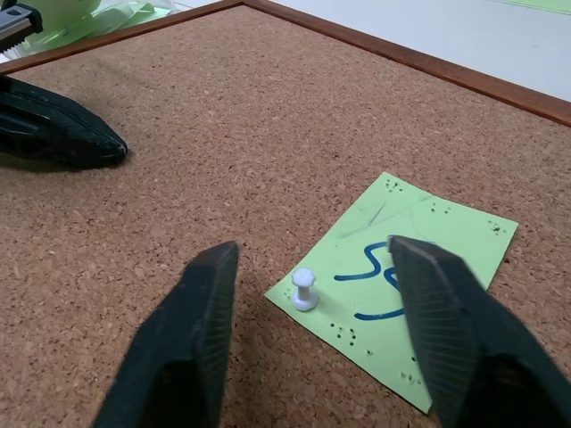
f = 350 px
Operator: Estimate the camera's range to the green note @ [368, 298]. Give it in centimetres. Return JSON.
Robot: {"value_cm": 10.7}
